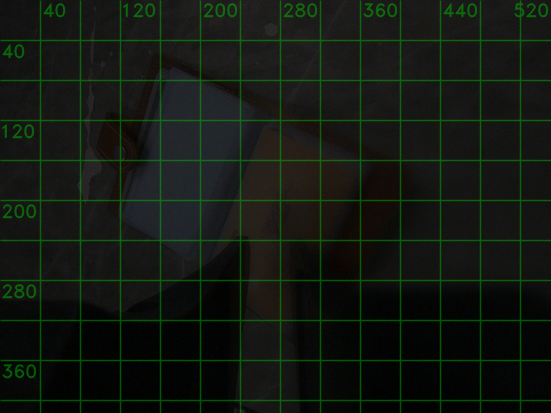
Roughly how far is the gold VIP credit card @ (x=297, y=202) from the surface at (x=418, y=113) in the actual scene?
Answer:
about 7.1 cm
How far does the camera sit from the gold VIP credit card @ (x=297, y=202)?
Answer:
about 15.9 cm
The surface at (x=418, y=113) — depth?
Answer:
about 15.8 cm
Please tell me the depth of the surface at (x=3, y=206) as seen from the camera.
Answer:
about 25.7 cm
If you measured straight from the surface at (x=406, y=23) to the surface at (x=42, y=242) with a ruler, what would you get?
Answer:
about 27.7 cm
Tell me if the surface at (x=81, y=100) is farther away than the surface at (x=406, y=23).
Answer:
yes
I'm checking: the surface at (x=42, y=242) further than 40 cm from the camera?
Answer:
no
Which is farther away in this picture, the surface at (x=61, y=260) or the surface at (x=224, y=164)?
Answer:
the surface at (x=61, y=260)
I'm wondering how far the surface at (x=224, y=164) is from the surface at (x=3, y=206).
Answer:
about 20.0 cm
